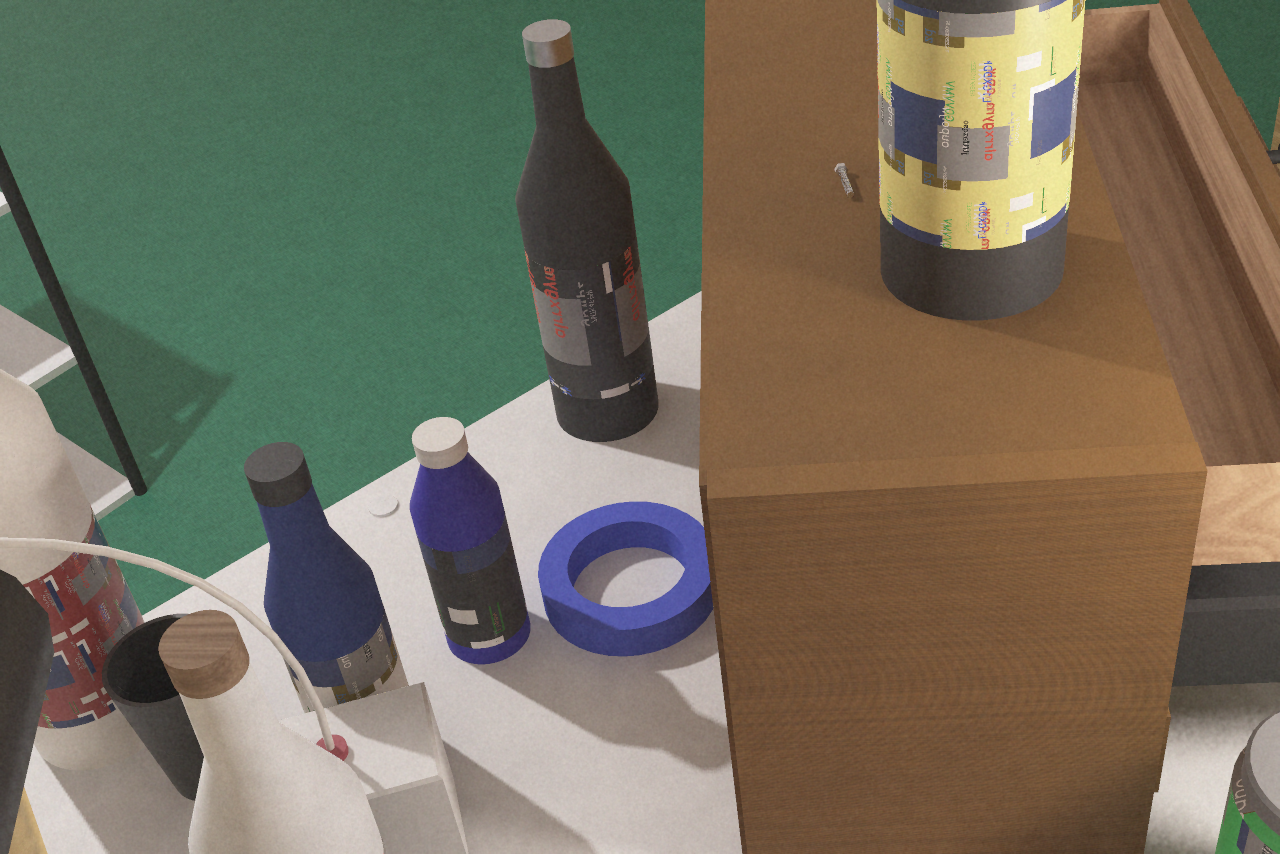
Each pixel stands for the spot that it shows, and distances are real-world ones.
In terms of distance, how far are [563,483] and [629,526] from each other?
8.7cm

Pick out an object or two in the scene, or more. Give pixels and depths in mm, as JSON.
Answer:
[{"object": "bottle", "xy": [582, 256], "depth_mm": 1013}]

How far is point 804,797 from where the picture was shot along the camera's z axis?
2.589ft

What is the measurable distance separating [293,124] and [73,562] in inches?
98.42

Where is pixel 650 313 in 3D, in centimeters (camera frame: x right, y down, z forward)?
(1.7, -18.8, 257.8)

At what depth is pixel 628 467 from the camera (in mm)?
1092

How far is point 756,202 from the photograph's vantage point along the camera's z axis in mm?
829

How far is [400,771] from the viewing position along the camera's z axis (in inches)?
31.46

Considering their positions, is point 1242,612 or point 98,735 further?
point 98,735

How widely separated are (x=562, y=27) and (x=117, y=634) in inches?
17.63

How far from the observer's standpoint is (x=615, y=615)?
0.95 m

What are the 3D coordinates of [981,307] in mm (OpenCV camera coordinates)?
(159, -56, 725)

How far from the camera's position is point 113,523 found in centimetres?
232.4

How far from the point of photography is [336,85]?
10.941ft

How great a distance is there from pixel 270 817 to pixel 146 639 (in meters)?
0.30

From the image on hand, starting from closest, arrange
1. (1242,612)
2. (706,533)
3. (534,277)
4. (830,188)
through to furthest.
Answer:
(706,533), (1242,612), (830,188), (534,277)

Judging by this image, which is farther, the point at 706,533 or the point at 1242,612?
the point at 1242,612

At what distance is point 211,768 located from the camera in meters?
0.62
